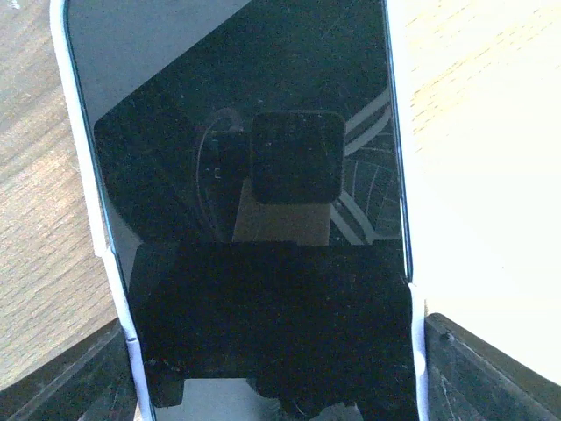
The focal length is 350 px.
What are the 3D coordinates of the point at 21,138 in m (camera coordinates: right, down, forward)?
(-0.068, -0.020, 0.090)

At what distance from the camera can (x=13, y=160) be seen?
91 mm

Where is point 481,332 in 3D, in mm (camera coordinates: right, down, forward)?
(57, 34, 96)

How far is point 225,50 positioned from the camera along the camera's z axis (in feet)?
0.277

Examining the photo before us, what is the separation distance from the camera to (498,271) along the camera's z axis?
93mm

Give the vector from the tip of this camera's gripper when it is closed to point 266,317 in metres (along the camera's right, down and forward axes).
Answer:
(-0.004, -0.007, -0.005)

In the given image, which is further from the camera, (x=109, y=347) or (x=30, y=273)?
(x=30, y=273)

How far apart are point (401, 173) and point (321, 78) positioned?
0.031 meters

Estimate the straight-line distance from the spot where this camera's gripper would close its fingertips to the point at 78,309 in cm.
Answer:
5.9

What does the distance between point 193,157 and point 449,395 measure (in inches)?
3.01

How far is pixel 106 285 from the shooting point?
0.317 feet

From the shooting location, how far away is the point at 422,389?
0.081 metres

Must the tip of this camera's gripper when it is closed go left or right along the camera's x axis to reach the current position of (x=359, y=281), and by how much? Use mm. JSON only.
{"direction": "right", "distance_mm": 20}

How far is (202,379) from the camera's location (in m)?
0.091

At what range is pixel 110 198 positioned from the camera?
91 mm

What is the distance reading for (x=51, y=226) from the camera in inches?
3.69

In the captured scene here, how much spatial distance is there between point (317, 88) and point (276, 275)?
48mm

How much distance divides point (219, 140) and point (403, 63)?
0.162 ft

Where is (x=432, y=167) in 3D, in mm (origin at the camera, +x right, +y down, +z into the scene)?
(40, -12, 89)

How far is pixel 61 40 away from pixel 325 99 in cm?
6.7

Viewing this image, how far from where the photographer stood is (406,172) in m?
0.087

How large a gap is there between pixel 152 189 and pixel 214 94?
0.096 feet
